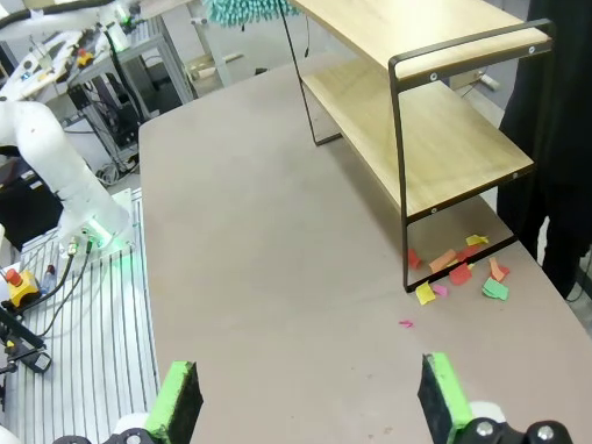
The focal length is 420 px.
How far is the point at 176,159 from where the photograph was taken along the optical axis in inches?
40.00

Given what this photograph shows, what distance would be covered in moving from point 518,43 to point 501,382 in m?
0.386

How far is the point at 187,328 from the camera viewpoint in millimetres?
672

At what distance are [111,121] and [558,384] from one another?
279.7cm

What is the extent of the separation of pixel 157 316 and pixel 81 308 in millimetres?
381

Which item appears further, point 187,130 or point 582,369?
point 187,130

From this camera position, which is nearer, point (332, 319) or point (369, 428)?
point (369, 428)

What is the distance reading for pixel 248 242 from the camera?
2.472 feet

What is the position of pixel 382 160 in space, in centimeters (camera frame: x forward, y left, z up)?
(53.9, -11.1, 7.9)

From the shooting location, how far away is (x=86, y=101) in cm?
239.7

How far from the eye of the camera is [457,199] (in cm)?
46.9

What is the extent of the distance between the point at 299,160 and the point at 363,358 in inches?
17.44

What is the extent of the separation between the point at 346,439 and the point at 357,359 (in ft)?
0.364

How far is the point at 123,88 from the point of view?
2462 mm

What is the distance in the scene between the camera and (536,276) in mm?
529

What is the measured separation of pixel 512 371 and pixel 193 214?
0.656 metres

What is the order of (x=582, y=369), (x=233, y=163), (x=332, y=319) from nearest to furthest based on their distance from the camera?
(x=582, y=369)
(x=332, y=319)
(x=233, y=163)

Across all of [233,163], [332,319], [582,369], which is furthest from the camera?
[233,163]

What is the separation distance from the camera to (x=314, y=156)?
84.8cm

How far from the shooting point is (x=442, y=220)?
25.47 inches

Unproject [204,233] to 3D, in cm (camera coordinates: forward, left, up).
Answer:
(80.9, 17.8, -2.1)

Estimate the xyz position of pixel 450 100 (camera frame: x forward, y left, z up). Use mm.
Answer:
(576, -226, 178)
